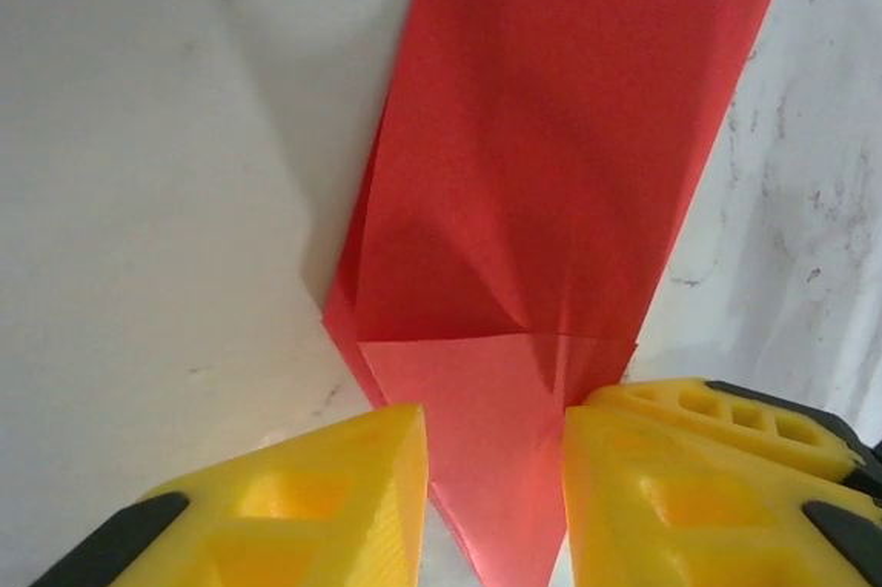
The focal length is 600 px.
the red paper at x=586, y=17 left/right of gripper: right
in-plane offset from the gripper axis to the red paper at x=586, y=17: 2 centimetres right, 6 centimetres up
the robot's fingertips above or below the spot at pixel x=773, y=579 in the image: above
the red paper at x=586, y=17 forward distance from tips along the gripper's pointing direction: 5 centimetres
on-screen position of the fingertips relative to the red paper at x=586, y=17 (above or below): below
